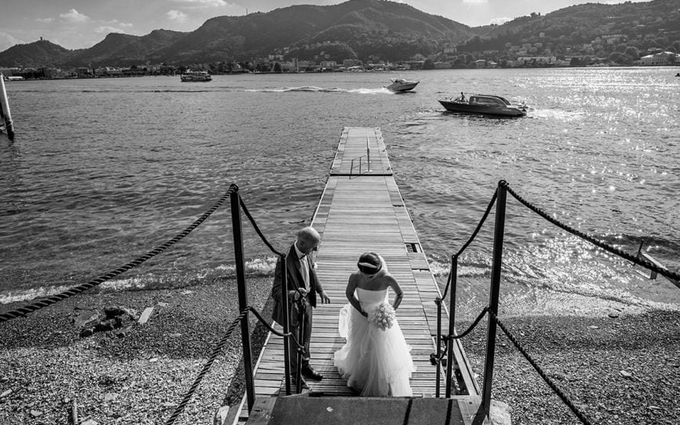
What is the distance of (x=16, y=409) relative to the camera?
712 centimetres

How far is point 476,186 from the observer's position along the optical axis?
2293cm

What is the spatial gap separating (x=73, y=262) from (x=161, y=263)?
2.88 m

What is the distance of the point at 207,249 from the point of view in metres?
14.8

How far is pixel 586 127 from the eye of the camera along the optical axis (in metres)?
43.0

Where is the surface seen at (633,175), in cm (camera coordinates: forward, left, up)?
(2408, -1632, 208)

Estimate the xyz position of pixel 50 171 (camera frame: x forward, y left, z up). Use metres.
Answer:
(27.69, 17.35, 2.45)

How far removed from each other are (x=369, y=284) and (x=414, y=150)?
28.2m

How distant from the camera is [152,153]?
109 feet

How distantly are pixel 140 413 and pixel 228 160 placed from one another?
24.5 meters

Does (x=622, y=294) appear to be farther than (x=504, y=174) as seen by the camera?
No

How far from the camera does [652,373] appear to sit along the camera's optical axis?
763 centimetres

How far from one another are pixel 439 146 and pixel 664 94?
65.4m

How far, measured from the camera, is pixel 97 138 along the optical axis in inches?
1573

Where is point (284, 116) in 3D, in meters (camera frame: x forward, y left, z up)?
(54.06, 6.52, 11.41)

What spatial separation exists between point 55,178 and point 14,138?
19.5m

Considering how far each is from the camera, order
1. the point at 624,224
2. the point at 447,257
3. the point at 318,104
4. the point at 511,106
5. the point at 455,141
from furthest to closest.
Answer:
the point at 318,104 > the point at 511,106 > the point at 455,141 > the point at 624,224 > the point at 447,257

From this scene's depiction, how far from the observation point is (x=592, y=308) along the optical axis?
10.4 m

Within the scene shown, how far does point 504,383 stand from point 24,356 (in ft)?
29.6

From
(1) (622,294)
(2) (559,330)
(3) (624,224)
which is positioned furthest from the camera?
(3) (624,224)

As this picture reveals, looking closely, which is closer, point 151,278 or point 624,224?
point 151,278

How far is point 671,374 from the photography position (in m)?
7.56

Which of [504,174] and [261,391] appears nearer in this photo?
[261,391]
